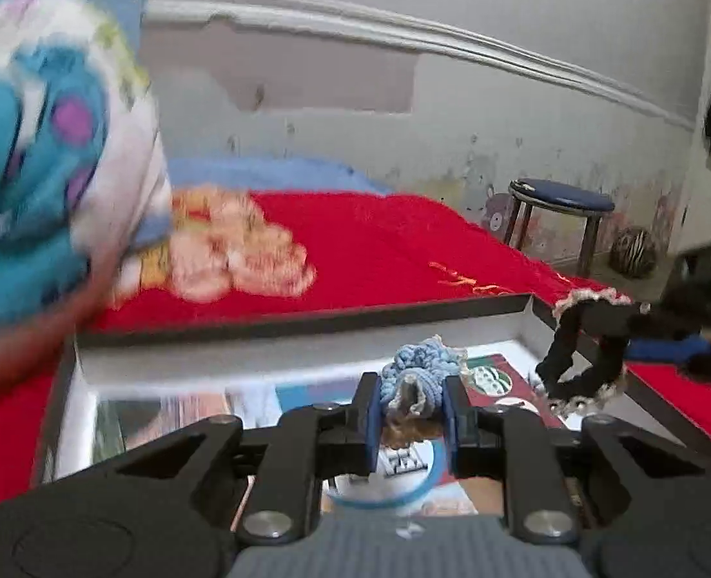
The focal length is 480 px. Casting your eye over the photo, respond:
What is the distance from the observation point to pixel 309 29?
1037mm

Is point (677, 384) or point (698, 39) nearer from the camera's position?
point (677, 384)

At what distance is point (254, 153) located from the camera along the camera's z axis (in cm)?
110.4

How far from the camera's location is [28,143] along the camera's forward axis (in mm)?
227

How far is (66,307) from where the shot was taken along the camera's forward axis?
0.27 m

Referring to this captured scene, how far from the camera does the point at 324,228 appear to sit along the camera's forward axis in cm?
56.2

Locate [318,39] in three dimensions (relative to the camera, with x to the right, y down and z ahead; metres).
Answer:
(-0.102, -0.602, 1.058)

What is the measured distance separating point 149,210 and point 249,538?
17.79 inches

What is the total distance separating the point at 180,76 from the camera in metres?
0.94

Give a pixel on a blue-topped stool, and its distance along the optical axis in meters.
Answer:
[563,197], 1.166 meters

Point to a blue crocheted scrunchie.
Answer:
(422, 373)

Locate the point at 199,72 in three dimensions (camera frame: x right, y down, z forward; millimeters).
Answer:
(-360, -475, 959)

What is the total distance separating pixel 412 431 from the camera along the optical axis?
0.14 m

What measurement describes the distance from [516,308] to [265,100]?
2.987ft

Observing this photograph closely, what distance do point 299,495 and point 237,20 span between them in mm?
1114

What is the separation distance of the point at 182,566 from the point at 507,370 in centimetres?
29.4

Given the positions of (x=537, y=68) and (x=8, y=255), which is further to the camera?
(x=537, y=68)

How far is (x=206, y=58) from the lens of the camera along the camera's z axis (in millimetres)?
953

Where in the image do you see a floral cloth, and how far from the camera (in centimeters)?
(236, 248), 48.2 centimeters

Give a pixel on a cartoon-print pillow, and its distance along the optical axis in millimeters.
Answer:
(9, 143), 218 millimeters

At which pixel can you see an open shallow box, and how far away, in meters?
(300, 326), 0.299 meters

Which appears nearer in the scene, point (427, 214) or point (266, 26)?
point (427, 214)
